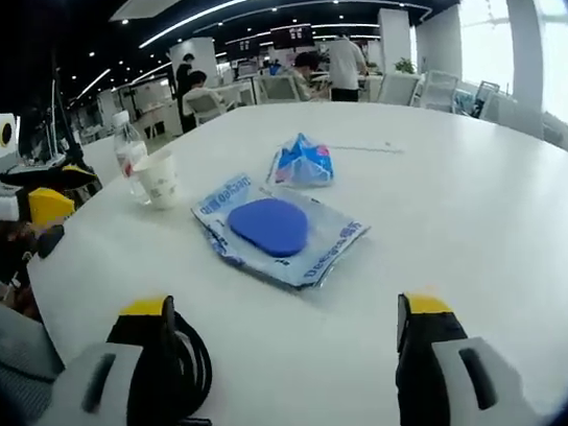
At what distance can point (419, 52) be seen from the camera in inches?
145.90

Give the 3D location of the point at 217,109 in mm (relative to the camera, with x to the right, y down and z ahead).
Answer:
(-864, -1340, 2547)

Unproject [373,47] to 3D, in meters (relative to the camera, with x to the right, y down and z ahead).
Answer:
(2.310, -4.232, 4.151)

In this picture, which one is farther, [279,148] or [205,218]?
[279,148]

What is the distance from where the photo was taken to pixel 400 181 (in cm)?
32.2

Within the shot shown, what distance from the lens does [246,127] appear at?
0.678 m

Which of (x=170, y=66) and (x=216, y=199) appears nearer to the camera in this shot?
(x=216, y=199)

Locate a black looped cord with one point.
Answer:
(192,370)

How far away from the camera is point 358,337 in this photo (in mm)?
149

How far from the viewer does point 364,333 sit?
0.151 m

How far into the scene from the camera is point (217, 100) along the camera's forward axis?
2.399m

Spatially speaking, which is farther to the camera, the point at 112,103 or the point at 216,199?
the point at 112,103

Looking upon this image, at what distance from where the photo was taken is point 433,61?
326.9 cm

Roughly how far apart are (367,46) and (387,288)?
6291 millimetres

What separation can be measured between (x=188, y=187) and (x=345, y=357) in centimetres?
37.6

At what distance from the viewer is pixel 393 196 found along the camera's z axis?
0.954 feet

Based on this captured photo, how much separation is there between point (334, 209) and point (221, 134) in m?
0.539

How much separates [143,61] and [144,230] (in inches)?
258.30
